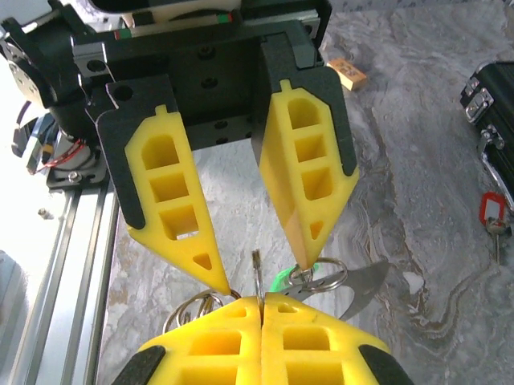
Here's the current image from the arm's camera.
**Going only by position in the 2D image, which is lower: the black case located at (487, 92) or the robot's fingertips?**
The robot's fingertips

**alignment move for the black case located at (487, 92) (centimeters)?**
Right by 27.7 cm and up by 2.2 cm

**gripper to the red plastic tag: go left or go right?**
Right

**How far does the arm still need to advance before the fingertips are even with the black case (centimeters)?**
Approx. 32.0 cm

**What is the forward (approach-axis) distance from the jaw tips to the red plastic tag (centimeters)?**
Approx. 23.8 cm

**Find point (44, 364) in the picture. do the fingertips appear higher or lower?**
Higher

